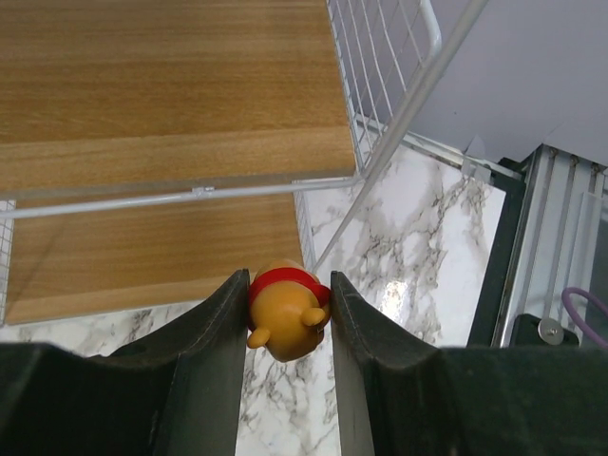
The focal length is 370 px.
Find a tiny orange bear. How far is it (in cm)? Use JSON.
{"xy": [288, 296], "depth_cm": 11.4}
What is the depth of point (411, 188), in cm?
45.8
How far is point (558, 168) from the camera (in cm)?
49.2
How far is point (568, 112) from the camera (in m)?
0.438
